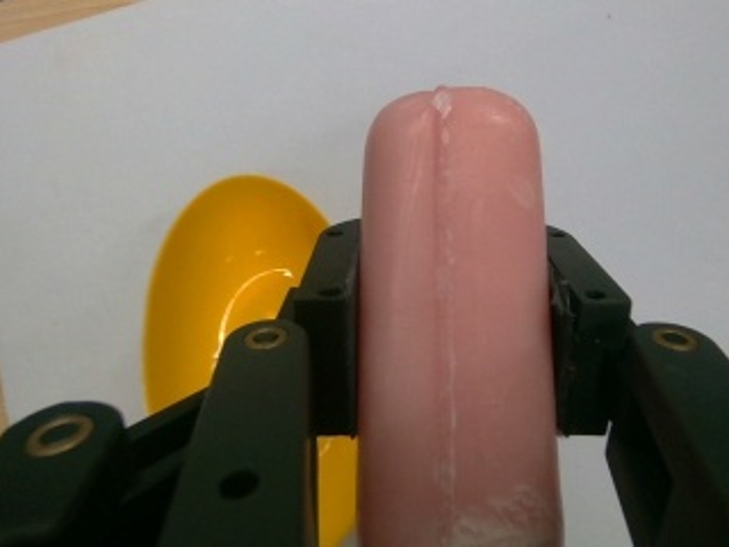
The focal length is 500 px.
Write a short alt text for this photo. A robot gripper holds a smooth, rounded sausage-like object, with an oval bowl behind it.
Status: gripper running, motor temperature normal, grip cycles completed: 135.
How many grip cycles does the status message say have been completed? The status message says 135 grip cycles have been completed.
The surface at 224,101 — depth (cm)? About 26.6 cm.
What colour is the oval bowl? The oval bowl is yellow.
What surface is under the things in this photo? A plain white sheet
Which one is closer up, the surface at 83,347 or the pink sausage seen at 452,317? The pink sausage seen at 452,317.
